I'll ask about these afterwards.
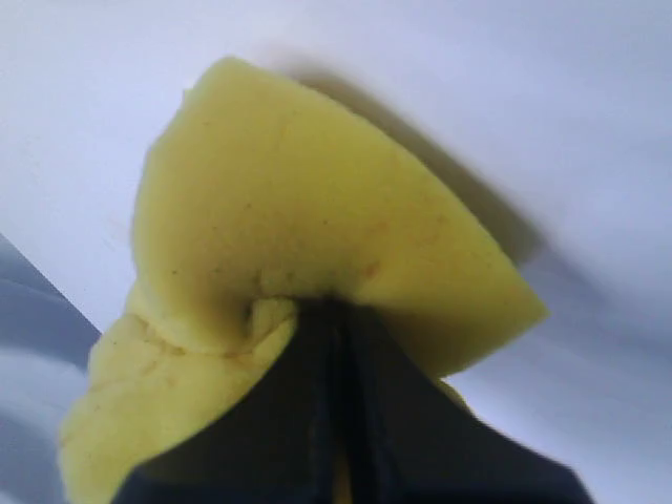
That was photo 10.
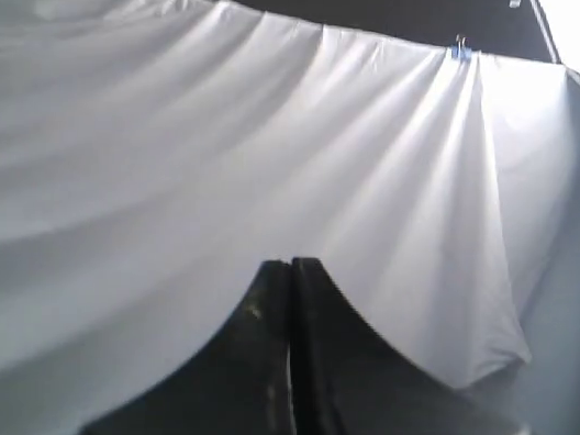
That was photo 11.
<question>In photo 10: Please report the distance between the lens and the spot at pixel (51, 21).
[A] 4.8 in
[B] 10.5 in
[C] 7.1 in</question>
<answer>[C] 7.1 in</answer>
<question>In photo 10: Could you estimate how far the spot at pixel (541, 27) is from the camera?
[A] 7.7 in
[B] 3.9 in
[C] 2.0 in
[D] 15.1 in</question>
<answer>[B] 3.9 in</answer>
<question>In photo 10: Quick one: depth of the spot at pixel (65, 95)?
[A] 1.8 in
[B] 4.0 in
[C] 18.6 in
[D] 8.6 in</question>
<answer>[D] 8.6 in</answer>
